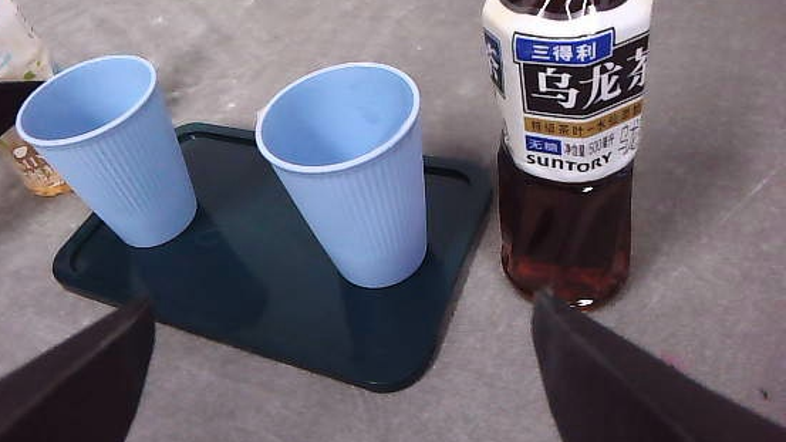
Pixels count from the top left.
Question: Suppose the cup seen at (124, 166) leans over sideways onto the bottle seen at (566, 13). Which side of the cup seen at (124, 166) should be propped, right or left, camera's view?
Answer: right

Question: Which side of the tray seen at (248, 280) do I nudge, left or right, so it ends up closer to the middle of the image?
Answer: left

Question: Does the bottle seen at (566, 13) fall inside the right half of the frame?
Answer: yes

Question: Making a collage where they overlap and the real depth order is kept, which of the bottle seen at (566, 13) or the cup seen at (124, 166) goes in front?
Answer: the bottle

